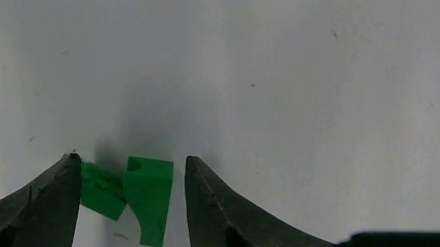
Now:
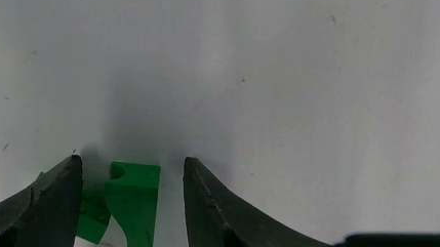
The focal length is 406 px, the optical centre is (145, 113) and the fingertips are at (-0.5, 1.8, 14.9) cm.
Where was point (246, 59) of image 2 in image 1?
[256, 68]
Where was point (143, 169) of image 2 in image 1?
[157, 164]
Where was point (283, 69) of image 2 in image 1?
[289, 77]
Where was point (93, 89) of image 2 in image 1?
[114, 88]
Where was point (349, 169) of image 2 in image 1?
[346, 170]
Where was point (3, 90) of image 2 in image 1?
[33, 87]
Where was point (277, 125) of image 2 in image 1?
[281, 128]
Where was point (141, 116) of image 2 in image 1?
[156, 115]
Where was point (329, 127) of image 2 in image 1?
[329, 131]
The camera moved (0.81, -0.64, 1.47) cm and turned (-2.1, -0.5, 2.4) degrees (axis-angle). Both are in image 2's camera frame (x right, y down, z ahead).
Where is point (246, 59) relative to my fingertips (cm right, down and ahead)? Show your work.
Same point in image 1: (256, 68)
Lens distortion: small
With the camera's turn undone = (256, 68) rotated by (2.1, 0.5, -2.4) degrees = (258, 48)
Shift in x = 258 - 246 = 12 px
Pixels from centre = 258 - 145 = 113 px
Depth = (focal length * move right - pixels from centre * move ahead) / shift = (406 * 0.81 - 113 * 1.47) / 12 = (328.86 - 166.11) / 12 = 162.75 / 12 = 13.6 cm
Right of the camera = (x - centre x) * depth / focal length = (246 - 145) * 13.6 / 406 = 3.4 cm
Down from the camera = (y - centre y) * depth / focal length = (59 - 113) * 13.6 / 406 = -1.8 cm
From the fingertips = (right, down, depth) - fingertips = (3.4, -1.8, 13.6) - (-0.5, 1.8, 14.9) = (3.9, -3.6, -1.3) cm
Between the fingers? no
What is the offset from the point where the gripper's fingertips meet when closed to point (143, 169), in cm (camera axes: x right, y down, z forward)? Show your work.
Same point in image 1: (157, 164)
Lens distortion: small
With the camera's turn undone = (157, 164) rotated by (2.1, 0.5, -2.4) degrees = (162, 148)
Shift in y = 148 - 169 = -21 px
Pixels from centre = 148 - 113 = 35 px
Depth = (focal length * move down - pixels from centre * move ahead) / shift = (406 * (-0.64) - 35 * 1.47) / (-21) = (-259.84 - 51.45) / (-21) = -311.29 / (-21) = 14.8 cm
Right of the camera = (x - centre x) * depth / focal length = (143 - 145) * 14.8 / 406 = -0.1 cm
Down from the camera = (y - centre y) * depth / focal length = (169 - 113) * 14.8 / 406 = 2.0 cm
From the fingertips = (right, down, depth) - fingertips = (-0.1, 2.0, 14.8) - (-0.5, 1.8, 14.9) = (0.4, 0.2, -0.1) cm
Between the fingers? yes
